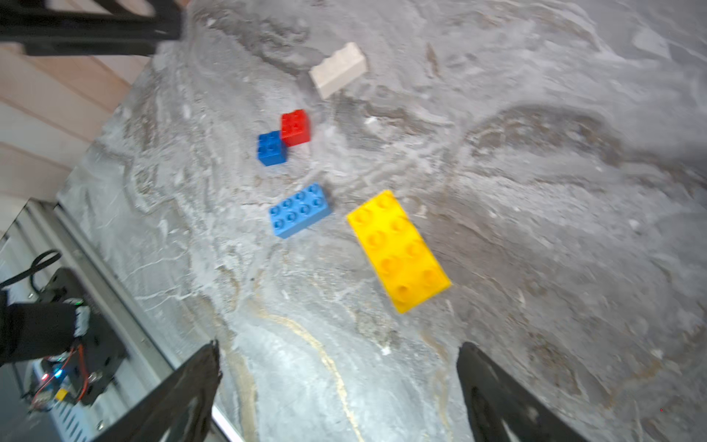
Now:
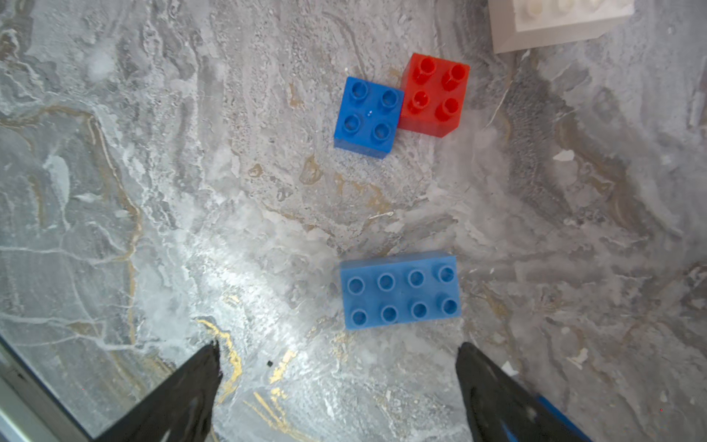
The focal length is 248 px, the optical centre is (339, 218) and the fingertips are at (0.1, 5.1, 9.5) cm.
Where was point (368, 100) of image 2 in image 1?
[266, 139]
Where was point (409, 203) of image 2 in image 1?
[303, 174]
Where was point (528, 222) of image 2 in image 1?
[363, 156]
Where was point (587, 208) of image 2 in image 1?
[392, 135]
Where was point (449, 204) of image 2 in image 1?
[321, 166]
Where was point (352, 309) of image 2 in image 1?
[274, 223]
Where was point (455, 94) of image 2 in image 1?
[300, 120]
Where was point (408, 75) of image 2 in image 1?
[281, 123]
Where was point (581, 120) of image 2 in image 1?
[373, 102]
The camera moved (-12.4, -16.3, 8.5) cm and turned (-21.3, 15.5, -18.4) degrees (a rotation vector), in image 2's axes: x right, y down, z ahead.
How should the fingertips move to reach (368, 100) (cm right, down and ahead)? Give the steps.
Match in image 1: (266, 139)
Lens distortion: small
Without the rotation = (266, 139) rotated by (21.3, -15.5, 18.4) degrees = (214, -46)
Parallax in x = 214 - 368 = -154 px
Pixels from centre = 214 - 339 = -125 px
Depth = (focal length · move right - pixels from centre · move ahead) / parallax = (248 · (-12.4) - (-125) · 8.5) / (-154) = (-3075.2 - (-1062.5)) / (-154) = -2012.7 / (-154) = 13.1 cm
Right of the camera ≈ 1.5 cm
Down from the camera ≈ -5.8 cm
Offset = (right, down, depth) - fingertips = (1.5, -5.8, 13.1) - (0.1, 5.1, 9.5) = (1.4, -10.9, 3.6) cm
Would closing now pinch that exact spot? no
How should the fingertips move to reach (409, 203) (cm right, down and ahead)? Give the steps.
Match in image 1: (303, 174)
Lens distortion: small
Without the rotation = (303, 174) rotated by (21.3, -15.5, 18.4) degrees = (255, 35)
Parallax in y = 35 - 203 = -168 px
Pixels from centre = 35 - 218 = -183 px
Depth = (focal length · move down - pixels from centre · move ahead) / parallax = (248 · (-16.3) - (-183) · 8.5) / (-168) = (-4042.4 - (-1555.5)) / (-168) = -2486.9 / (-168) = 14.8 cm
Right of the camera = (x - centre x) · depth / focal length = (409 - 339) · 14.8 / 248 = 4.2 cm
Down from the camera = (y - centre y) · depth / focal length = (203 - 218) · 14.8 / 248 = -0.9 cm
Offset = (right, down, depth) - fingertips = (4.2, -0.9, 14.8) - (0.1, 5.1, 9.5) = (4.1, -6.0, 5.3) cm
Would closing now pinch that exact spot? no
